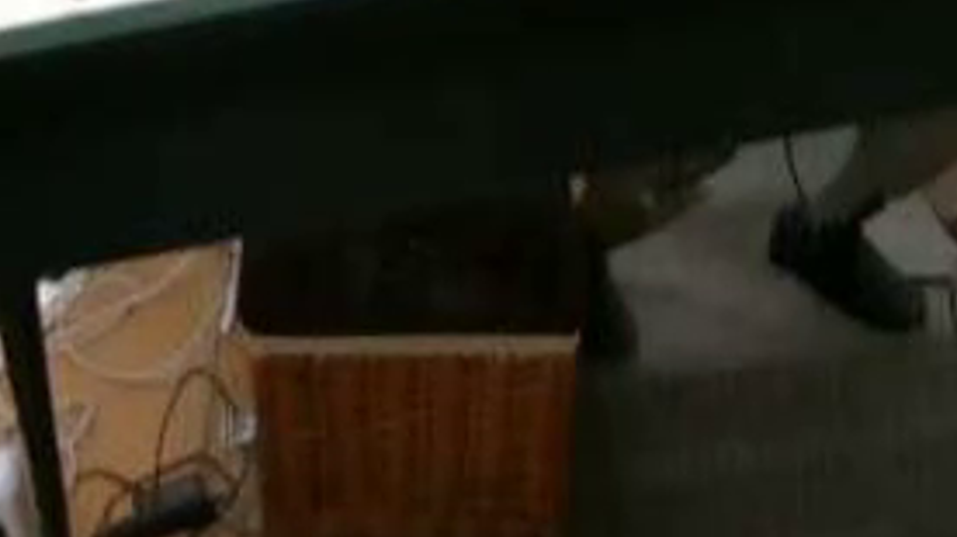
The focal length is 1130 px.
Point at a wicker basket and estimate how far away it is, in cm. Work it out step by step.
Position in the image: (410, 427)
Opposite edges: (256, 393), (574, 374)
Size in the image = sqrt((574 - 256)^2 + (393 - 374)^2) = 319 px
True size ≈ 29.3 cm
Depth = focal length * true size / size in the image = 1130 * 29.3 / 319 = 103.8 cm
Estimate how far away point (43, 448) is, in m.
1.15
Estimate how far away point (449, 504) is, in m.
1.09
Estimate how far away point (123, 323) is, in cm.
176.4
